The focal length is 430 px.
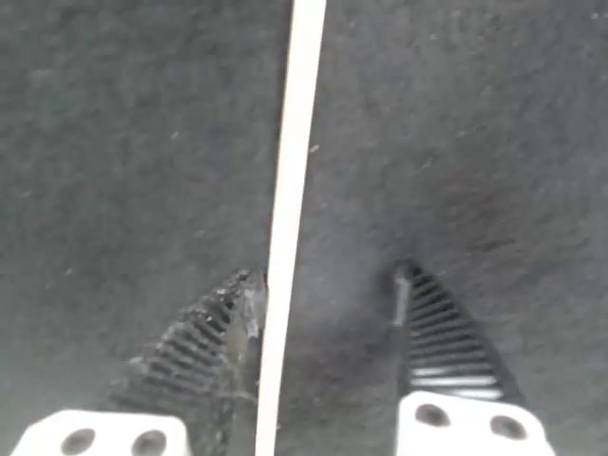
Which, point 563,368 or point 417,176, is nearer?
point 417,176

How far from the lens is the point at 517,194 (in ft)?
0.363

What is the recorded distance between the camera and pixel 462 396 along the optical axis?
0.080 meters

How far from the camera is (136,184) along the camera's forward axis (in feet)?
0.341

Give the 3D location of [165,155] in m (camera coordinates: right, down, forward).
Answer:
(-0.031, -0.016, 0.102)

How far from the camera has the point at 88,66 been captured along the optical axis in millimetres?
93

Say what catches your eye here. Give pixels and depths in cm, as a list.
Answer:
- chopstick [293,133]: 10.1 cm
- table [115,142]: 10.0 cm

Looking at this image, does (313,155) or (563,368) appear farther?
(563,368)

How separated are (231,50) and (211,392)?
0.233 ft

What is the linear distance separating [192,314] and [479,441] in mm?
63

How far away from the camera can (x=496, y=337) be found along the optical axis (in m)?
0.128

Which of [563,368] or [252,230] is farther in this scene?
[563,368]

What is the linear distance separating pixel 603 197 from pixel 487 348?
57 mm

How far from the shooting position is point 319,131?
0.101 meters

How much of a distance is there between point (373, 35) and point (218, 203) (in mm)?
53

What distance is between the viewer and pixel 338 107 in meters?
0.100

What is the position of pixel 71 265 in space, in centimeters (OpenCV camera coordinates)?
(-5.8, 1.1, 11.1)

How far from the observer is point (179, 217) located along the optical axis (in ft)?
0.354
